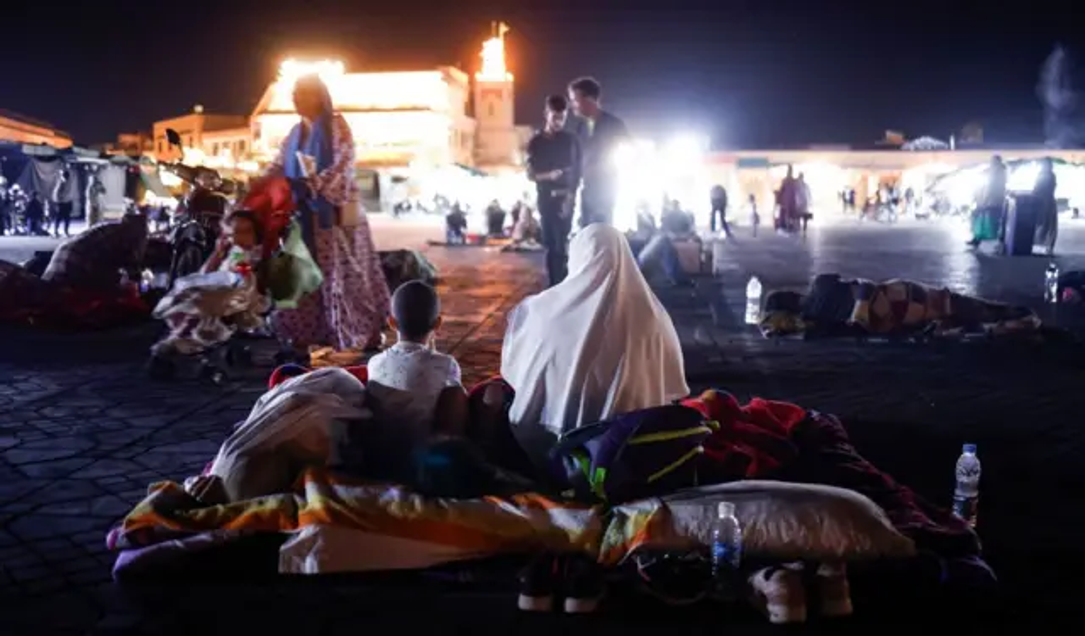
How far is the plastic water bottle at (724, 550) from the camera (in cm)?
314.6
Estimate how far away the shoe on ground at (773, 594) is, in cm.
289.1
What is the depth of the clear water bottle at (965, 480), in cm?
369.9
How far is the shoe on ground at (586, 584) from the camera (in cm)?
297.5
